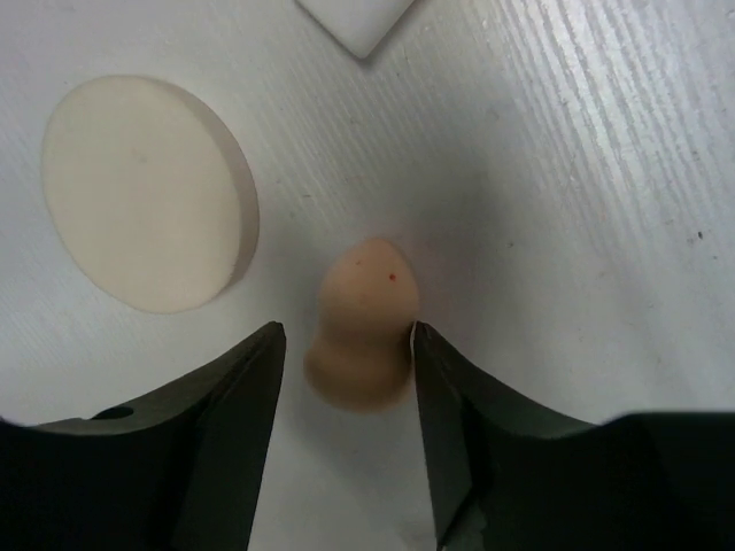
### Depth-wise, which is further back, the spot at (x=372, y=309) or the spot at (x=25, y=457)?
The spot at (x=372, y=309)

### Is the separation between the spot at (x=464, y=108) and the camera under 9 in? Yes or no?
Yes

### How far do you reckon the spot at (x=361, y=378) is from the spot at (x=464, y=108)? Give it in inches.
3.4 in

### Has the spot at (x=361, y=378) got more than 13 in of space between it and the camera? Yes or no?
No

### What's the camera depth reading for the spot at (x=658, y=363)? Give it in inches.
5.7 in

